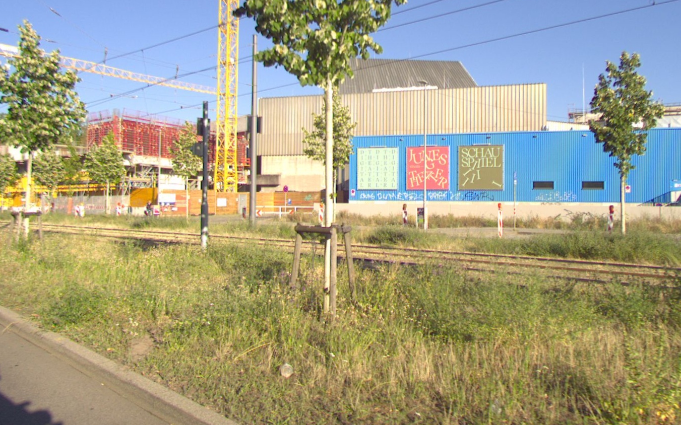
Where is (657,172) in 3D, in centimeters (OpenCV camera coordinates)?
(2859, -350, 4411)

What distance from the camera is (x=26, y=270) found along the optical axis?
9823 millimetres

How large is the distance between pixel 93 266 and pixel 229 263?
3610mm

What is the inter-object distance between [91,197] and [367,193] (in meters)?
30.4

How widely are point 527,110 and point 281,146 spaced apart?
36188mm

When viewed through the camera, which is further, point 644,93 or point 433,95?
point 433,95

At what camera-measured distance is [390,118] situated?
71.8 meters

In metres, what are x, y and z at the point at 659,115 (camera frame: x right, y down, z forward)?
(9.35, -2.76, 14.22)

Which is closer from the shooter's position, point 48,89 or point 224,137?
point 48,89

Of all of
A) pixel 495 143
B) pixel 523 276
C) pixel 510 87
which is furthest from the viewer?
pixel 510 87

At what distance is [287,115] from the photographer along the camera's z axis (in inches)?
3027

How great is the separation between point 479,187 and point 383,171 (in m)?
9.85

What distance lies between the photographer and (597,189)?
1803 inches

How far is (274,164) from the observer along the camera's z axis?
77700mm

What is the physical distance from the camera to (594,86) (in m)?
13.9

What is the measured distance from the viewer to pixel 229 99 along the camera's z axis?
7299 cm

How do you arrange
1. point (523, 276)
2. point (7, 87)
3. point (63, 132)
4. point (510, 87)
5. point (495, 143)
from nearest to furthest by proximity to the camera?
1. point (523, 276)
2. point (7, 87)
3. point (63, 132)
4. point (495, 143)
5. point (510, 87)

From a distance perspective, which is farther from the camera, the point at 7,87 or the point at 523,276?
the point at 7,87

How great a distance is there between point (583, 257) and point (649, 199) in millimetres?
38406

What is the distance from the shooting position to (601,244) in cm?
1233

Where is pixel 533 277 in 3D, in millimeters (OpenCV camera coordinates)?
(3660, 1193, 9459)

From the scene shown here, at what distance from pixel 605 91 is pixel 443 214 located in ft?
67.8

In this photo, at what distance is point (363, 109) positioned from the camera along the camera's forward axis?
7298cm
